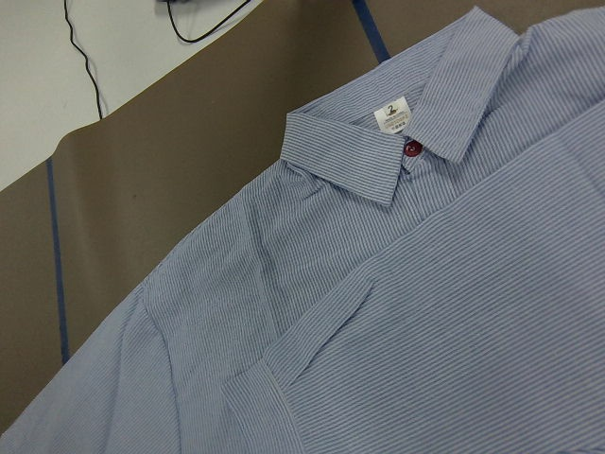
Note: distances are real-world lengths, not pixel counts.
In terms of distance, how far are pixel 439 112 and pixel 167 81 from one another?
0.961ft

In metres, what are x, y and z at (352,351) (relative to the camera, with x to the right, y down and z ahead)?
(0.034, 0.089, 0.308)

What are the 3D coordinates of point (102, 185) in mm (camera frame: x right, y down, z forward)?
(-218, -43, 474)

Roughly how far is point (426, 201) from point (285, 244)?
116 mm

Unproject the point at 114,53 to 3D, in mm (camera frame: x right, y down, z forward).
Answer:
(-301, -275, 696)

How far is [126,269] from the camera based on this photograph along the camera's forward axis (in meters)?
0.43

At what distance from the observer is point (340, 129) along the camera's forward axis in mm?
348

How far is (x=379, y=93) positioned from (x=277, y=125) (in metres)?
0.10

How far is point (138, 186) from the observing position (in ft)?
1.47

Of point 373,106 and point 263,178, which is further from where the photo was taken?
point 263,178

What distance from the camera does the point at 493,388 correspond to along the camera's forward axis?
264 mm

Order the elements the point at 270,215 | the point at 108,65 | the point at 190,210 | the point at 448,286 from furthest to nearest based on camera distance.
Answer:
the point at 108,65 > the point at 190,210 > the point at 270,215 > the point at 448,286

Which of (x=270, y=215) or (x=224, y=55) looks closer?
(x=270, y=215)

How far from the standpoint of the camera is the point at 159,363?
1.254 feet

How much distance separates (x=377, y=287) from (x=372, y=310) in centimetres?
1.7

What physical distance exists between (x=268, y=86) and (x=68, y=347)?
1.074 feet

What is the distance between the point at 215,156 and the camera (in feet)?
1.35

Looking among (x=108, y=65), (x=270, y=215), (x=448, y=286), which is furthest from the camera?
(x=108, y=65)

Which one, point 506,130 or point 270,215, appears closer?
point 506,130

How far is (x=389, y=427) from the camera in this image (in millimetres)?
285

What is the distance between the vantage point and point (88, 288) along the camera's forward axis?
44.8cm

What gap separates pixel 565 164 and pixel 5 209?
1.984ft

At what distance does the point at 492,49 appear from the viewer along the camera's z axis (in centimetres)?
30.1
